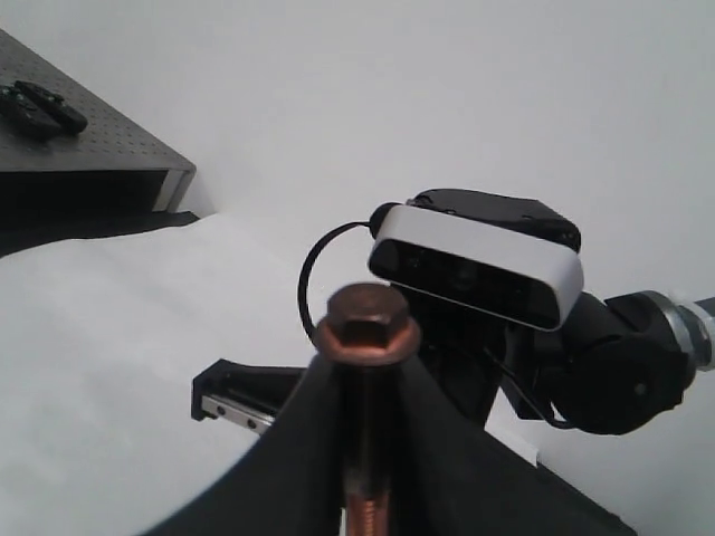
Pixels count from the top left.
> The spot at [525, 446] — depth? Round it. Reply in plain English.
Close to 76cm.
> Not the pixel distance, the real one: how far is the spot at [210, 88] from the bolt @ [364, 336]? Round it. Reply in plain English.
81cm or so.
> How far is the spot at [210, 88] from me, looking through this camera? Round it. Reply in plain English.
83cm.
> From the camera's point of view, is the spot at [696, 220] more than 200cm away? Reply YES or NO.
NO.
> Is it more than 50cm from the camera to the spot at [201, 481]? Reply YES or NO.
NO.
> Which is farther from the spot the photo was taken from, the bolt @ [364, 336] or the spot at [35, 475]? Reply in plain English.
It would be the spot at [35, 475].
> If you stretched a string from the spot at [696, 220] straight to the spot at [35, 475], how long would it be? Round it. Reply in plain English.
70cm or so.
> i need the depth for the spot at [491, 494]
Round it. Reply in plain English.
It's roughly 7cm from the lens.
